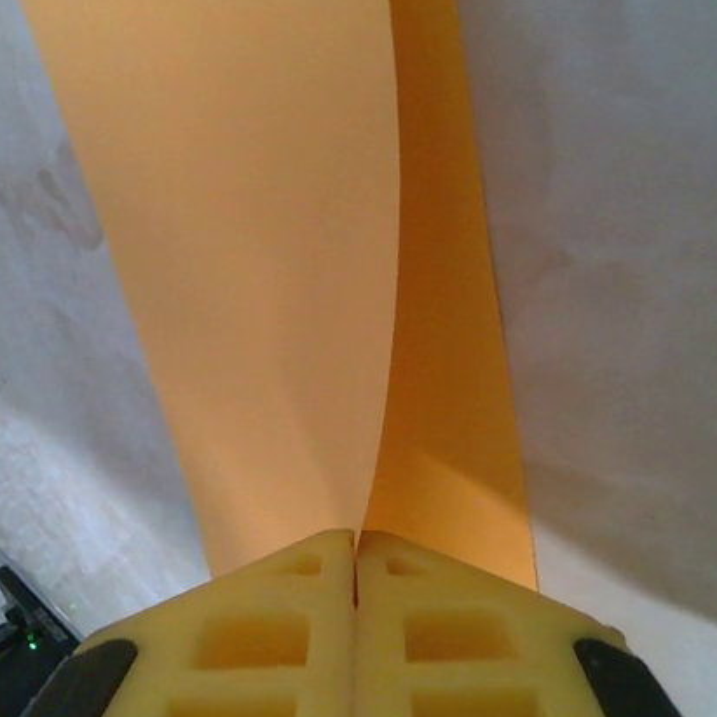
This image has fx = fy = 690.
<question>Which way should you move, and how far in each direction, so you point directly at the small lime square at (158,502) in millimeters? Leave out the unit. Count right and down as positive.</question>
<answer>Not in this picture.</answer>
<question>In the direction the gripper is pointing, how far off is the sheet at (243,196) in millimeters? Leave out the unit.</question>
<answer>38</answer>
